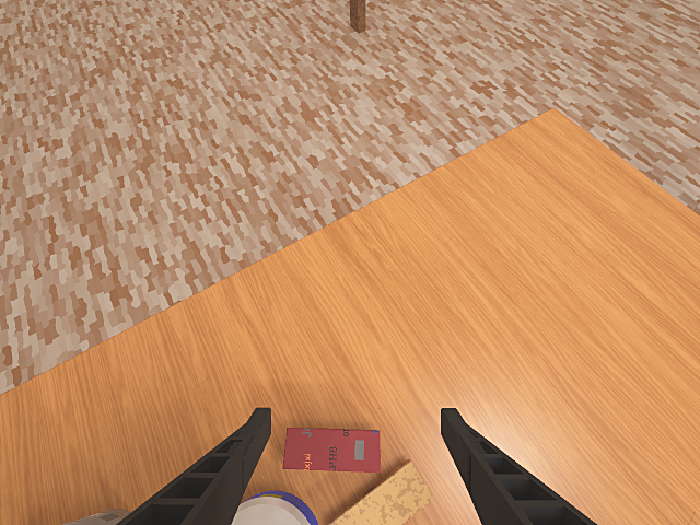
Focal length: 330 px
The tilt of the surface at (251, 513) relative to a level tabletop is 1 degree.
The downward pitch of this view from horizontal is 63 degrees.
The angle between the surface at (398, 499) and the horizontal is 0 degrees.
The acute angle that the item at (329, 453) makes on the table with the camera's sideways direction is 2 degrees.
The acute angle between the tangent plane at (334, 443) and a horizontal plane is 0 degrees.
